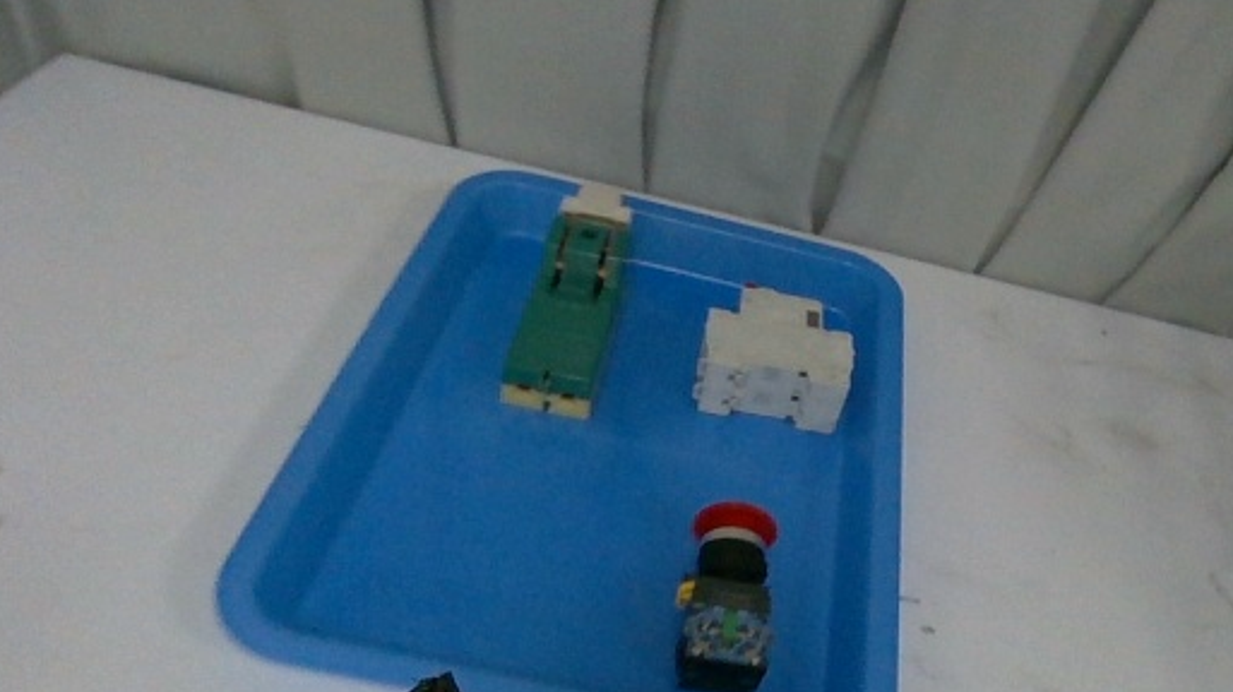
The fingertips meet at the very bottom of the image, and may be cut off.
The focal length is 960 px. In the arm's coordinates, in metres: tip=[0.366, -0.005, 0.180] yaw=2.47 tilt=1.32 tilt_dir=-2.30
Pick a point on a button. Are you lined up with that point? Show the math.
Button: pixel (727, 604)
Where the gripper would land if lowered straight down: below the picture
Offset right in the picture ≈ 0.029 m
Offset up in the picture ≈ 0.183 m
Picture right, in the arm's axes = (cos(yaw), sin(yaw)) = (cos(2.47), sin(2.47)) = (-0.783, 0.622)
Picture up, in the arm's axes = (-sin(yaw), cos(yaw)) = (-0.622, -0.783)
Move = offset right · picture right + offset up · picture up = 0.029 · (-0.783, 0.622) + 0.183 · (-0.622, -0.783) = (-0.137, -0.125) m
Target = tip + move = (0.366, -0.005) + (-0.137, -0.125) = (0.229, -0.130) m
Length of the move = √((-0.137)² + (-0.125)²) = 0.185 m
Lined up (within 0.02 m)? 0.185 ≥ 0.02, so no
